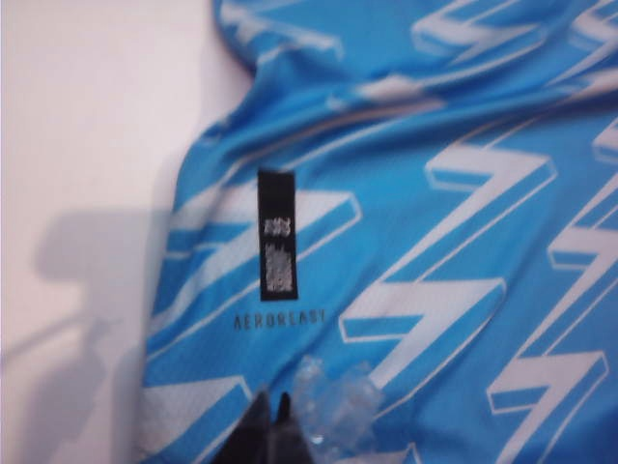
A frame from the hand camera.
Which object has the greater depth, the jersey at pixel (435,192) or the black label at pixel (278,243)?
A) the jersey B) the black label
A
What's the range from the camera to the spot at (537,419)?
A) 13.0 cm B) 22.8 cm
B
Next: the spot at (402,194) or the spot at (68,429), which is closer to the camera?
A) the spot at (402,194) B) the spot at (68,429)
B
Compute the depth of the spot at (450,304) in camera coordinates.
A) 98.7 cm B) 45.7 cm C) 21.1 cm
C
Distance from the black label at pixel (278,243) to the jersey at pixel (435,192)?
A) 8.9 cm B) 13.5 cm
A
Please give distance of the spot at (491,41) from the spot at (450,304).
A) 14.5 cm B) 7.5 cm
A
How far does the camera sit from the spot at (402,334)?
A) 3.8 cm B) 6.5 cm C) 19.7 cm D) 11.3 cm
C
